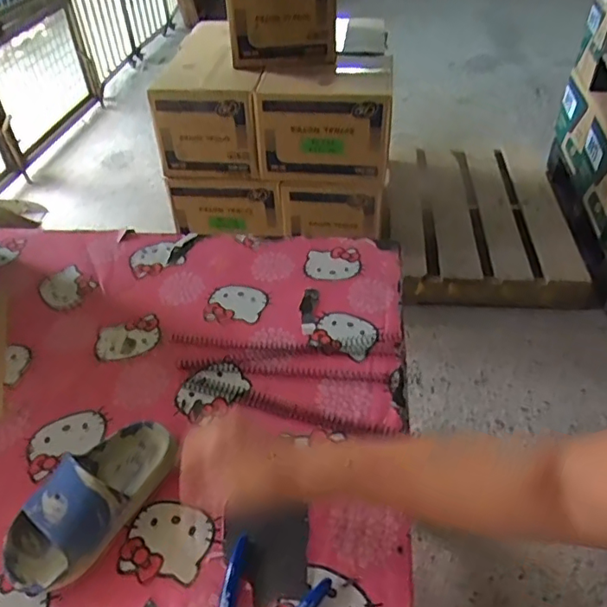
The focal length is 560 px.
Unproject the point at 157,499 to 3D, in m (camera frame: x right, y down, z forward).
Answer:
(-0.138, 0.186, 0.527)

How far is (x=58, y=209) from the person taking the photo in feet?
8.574

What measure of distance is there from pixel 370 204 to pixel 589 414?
0.932 m

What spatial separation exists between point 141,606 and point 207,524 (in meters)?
0.084

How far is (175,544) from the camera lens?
1.634ft

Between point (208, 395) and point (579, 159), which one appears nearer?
point (208, 395)

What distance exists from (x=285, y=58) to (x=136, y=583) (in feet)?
5.431

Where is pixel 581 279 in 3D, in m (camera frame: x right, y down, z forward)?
(0.903, -0.077, 1.825)

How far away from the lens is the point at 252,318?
0.712 meters

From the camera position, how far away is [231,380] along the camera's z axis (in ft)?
2.076

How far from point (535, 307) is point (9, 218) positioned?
2.224 metres

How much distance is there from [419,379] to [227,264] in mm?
1051

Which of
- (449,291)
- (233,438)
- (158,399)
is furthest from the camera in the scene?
(449,291)

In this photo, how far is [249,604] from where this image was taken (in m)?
0.457

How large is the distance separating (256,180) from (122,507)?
1.515 m

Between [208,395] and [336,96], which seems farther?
[336,96]

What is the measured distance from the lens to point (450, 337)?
1.888m

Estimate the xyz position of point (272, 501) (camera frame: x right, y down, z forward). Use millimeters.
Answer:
(-23, 147, 415)

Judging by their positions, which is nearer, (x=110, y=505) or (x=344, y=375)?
(x=110, y=505)

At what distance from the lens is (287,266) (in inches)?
31.15

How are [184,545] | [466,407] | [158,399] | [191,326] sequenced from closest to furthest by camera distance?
1. [184,545]
2. [158,399]
3. [191,326]
4. [466,407]

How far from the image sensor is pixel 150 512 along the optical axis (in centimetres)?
52.1

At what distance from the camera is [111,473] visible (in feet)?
1.790
